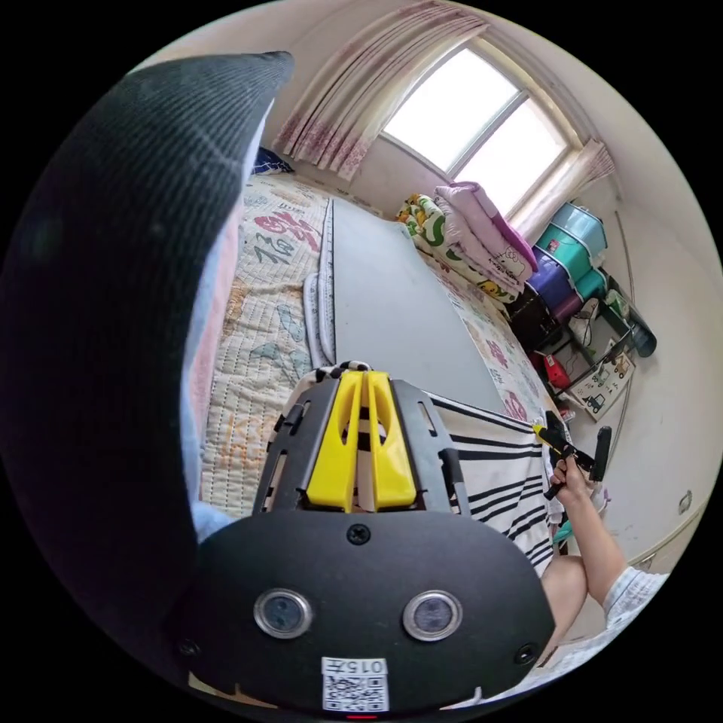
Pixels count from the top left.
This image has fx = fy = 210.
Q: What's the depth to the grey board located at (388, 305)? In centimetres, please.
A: roughly 47.7 cm
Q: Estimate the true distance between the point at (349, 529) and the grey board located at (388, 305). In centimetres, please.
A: roughly 47.4 cm
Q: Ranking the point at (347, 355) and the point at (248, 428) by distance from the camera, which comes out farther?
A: the point at (347, 355)
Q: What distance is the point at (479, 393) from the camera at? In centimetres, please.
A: roughly 47.4 cm
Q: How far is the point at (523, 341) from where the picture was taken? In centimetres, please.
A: roughly 177.6 cm
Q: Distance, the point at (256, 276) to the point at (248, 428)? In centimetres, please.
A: roughly 28.7 cm
